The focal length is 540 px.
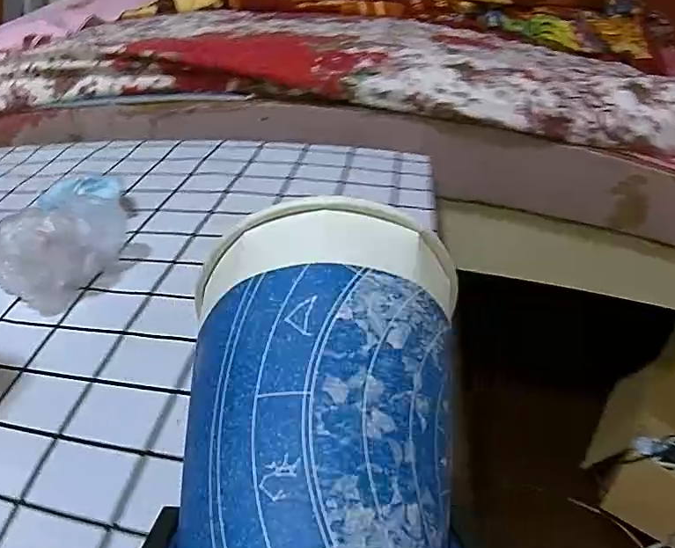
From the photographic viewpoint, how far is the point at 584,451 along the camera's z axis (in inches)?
30.57

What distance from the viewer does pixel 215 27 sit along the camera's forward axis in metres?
0.864

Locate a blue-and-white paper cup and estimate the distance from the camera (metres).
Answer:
(322, 442), 0.086 metres

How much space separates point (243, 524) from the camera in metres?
0.079

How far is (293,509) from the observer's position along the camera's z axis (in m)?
0.079

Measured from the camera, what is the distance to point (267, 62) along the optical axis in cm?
60.4

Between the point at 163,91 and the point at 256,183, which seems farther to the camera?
the point at 163,91

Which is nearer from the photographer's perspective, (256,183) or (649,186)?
(256,183)

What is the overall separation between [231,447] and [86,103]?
0.647 m

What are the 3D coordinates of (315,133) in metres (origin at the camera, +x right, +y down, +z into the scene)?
(-0.023, -0.162, 0.605)

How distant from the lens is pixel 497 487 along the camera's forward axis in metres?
0.713

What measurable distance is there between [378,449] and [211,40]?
0.673 metres

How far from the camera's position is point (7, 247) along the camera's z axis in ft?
0.935

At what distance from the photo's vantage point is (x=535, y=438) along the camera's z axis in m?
0.799

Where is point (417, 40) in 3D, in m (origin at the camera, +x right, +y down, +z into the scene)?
(0.129, -0.378, 0.806)

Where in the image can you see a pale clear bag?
(58, 252)

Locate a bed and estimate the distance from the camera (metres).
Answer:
[480,107], 0.574 metres

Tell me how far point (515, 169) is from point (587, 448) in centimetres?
48.0

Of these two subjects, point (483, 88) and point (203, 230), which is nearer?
point (203, 230)

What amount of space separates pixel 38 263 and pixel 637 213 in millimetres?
647
